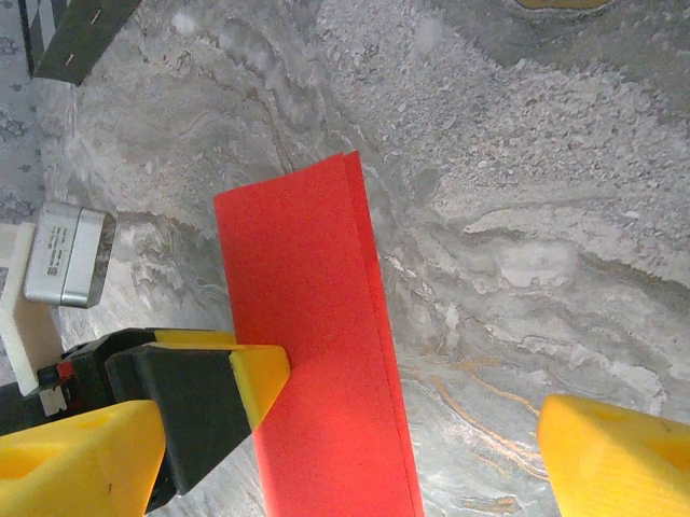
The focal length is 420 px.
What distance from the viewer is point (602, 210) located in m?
0.123

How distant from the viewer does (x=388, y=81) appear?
0.560ft

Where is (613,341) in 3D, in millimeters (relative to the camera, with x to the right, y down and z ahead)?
(79, 25, 124)

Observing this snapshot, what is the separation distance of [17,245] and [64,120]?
415 millimetres

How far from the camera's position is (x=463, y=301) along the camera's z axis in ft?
0.514

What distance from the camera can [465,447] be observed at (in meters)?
0.162

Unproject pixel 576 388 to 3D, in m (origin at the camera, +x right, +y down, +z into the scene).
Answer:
(0.073, 0.041, 0.132)

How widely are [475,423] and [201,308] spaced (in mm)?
209

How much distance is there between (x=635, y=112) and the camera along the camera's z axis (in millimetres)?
115

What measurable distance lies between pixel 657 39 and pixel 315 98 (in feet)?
0.438

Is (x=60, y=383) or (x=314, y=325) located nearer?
(x=60, y=383)

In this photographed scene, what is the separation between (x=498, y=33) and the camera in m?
0.138

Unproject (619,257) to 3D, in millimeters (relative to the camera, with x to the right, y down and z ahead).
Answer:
(79, 0, 121)

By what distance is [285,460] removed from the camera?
0.744ft

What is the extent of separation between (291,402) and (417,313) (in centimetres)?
9.0

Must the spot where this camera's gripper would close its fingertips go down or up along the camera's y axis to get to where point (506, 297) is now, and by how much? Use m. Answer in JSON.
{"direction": "up", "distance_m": 0.022}

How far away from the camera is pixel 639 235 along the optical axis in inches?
4.60

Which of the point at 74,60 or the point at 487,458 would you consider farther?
the point at 74,60

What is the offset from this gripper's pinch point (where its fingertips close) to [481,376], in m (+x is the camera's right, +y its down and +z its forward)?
(0.049, 0.008, 0.061)

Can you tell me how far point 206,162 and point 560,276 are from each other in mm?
225

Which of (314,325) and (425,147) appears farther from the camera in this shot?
(314,325)

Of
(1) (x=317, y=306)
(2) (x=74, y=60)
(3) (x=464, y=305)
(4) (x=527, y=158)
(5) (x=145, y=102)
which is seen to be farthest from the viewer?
(2) (x=74, y=60)

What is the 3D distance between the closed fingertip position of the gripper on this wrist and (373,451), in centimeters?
11.0

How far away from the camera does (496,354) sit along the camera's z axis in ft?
0.491

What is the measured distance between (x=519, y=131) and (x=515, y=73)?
0.062 ft

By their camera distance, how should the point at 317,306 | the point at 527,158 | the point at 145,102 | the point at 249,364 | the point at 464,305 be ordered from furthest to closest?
1. the point at 145,102
2. the point at 317,306
3. the point at 249,364
4. the point at 464,305
5. the point at 527,158

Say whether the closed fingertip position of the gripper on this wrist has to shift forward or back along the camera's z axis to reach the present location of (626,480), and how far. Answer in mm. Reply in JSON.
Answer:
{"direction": "back", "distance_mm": 27}
